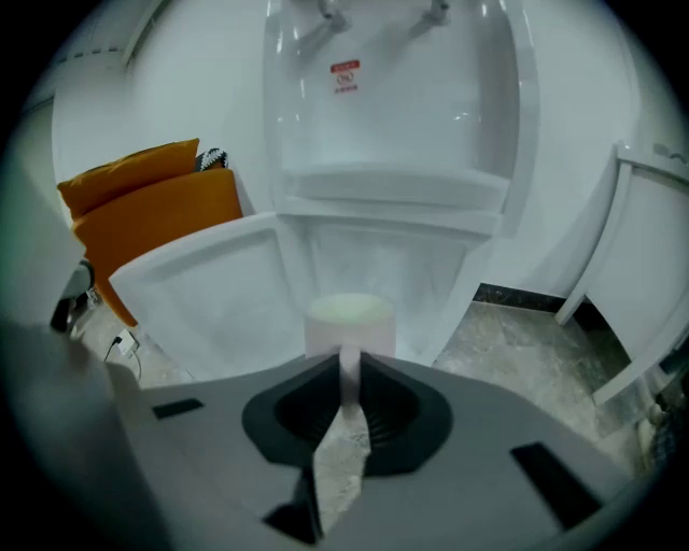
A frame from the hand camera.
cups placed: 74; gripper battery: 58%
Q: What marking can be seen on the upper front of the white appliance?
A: A red and white warning label
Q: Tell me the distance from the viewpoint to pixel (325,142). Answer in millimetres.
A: About 162 mm.
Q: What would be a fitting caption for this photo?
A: A gripper holds a pale cup in front of a white water dispenser with its door open.
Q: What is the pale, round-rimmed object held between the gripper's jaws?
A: It is a cup.
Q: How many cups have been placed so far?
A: So far, 74 cups have been placed.
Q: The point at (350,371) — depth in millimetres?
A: About 103 mm.
